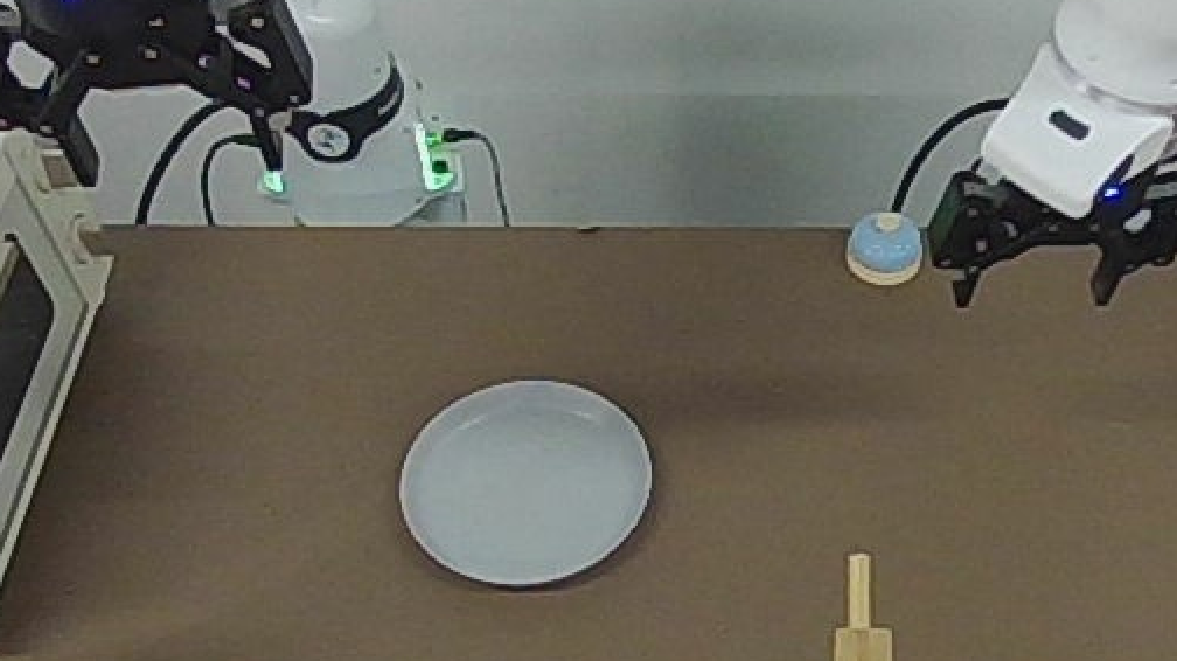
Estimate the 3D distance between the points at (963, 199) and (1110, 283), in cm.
13.4
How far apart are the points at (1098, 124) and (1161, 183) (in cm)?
14.1
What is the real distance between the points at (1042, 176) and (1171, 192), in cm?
15.8
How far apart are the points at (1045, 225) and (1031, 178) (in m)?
0.113
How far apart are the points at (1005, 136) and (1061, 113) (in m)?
0.031
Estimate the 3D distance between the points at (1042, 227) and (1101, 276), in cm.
9.8
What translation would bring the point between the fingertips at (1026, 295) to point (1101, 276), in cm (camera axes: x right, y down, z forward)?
4.6, -1.1, -0.9
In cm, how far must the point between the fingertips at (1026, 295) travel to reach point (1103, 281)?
4.9
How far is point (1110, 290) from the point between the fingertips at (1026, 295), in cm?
5.3
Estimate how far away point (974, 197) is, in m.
0.824
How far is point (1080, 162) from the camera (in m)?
0.717
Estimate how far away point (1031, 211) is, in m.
0.830
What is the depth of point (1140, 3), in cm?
66.3
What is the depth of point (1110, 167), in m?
0.717
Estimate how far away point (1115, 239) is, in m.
0.852
